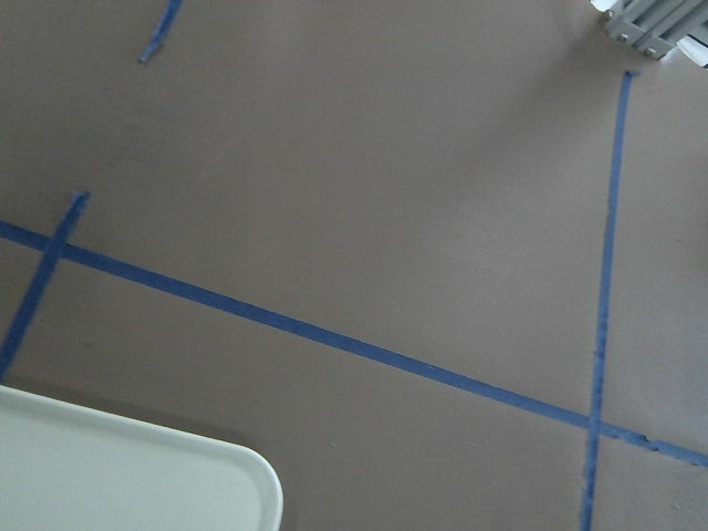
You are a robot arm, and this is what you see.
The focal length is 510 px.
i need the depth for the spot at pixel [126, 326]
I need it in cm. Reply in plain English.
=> I'd estimate 32.5 cm.
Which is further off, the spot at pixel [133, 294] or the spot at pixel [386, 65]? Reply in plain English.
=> The spot at pixel [386, 65] is further away.
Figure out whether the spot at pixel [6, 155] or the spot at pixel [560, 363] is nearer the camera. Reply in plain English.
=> The spot at pixel [6, 155] is nearer.
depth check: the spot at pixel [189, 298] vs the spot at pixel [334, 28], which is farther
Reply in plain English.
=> The spot at pixel [334, 28] sits farther back.
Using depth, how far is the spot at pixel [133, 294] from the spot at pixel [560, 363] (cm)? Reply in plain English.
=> About 31.9 cm.
